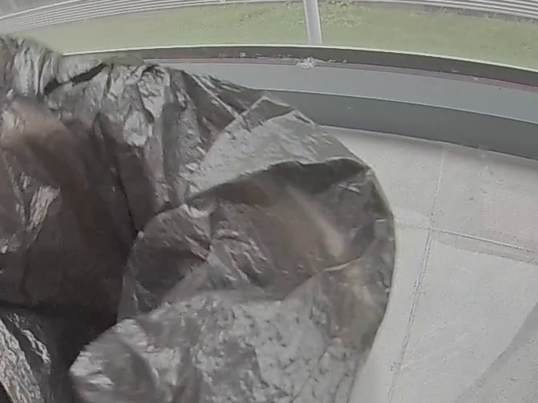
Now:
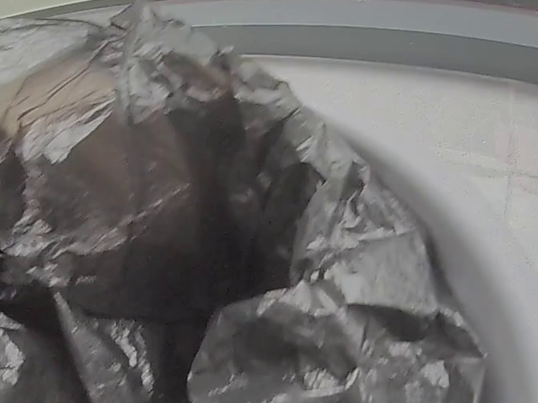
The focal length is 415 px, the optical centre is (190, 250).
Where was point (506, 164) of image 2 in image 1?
[425, 220]
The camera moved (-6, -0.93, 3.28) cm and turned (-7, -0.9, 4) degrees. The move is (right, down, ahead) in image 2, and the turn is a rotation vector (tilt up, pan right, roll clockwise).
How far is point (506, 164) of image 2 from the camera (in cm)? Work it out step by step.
Match in image 1: (425, 220)
Lens distortion: too large to triangulate
Depth by eye: about 30.8 cm
